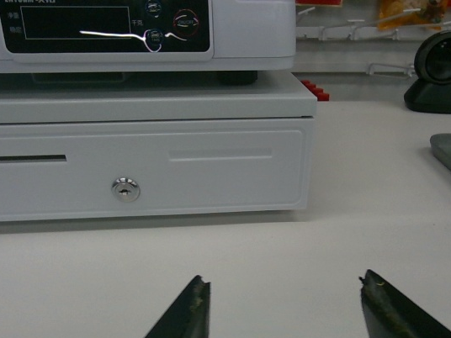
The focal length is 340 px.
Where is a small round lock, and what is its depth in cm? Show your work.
Position in the image: (125, 189)
Edge pixels: (116, 179), (135, 199)
Size in the image = sqrt((135 - 116)**2 + (199 - 179)**2) = 28 px
Actual size ~ 2.2 cm
Distance from the camera = focal length * actual size / size in the image = 340 * 2.2 / 28 = 26.7 cm
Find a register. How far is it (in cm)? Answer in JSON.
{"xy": [136, 34], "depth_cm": 23.0}
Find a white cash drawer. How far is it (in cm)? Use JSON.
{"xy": [145, 168], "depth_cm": 26.9}
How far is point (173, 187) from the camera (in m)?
0.279
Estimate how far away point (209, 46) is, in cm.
23.6
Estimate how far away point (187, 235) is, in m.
0.293
